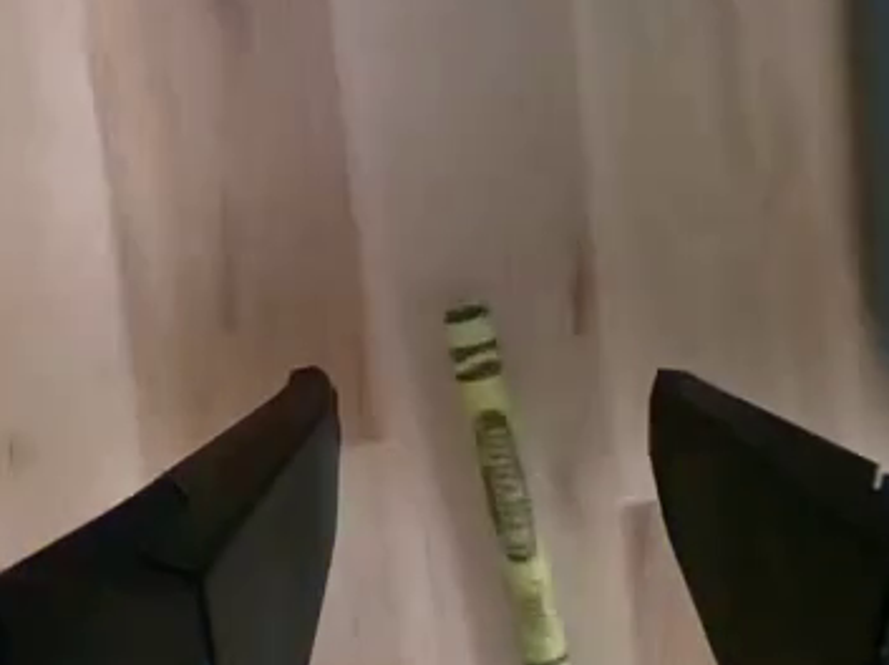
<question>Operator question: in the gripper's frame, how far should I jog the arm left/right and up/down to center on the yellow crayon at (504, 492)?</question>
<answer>3 mm right, 35 mm down</answer>
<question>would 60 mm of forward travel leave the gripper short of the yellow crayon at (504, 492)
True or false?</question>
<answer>false</answer>
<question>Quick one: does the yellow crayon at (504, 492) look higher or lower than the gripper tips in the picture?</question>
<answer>lower</answer>
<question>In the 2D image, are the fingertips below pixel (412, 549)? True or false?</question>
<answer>false</answer>
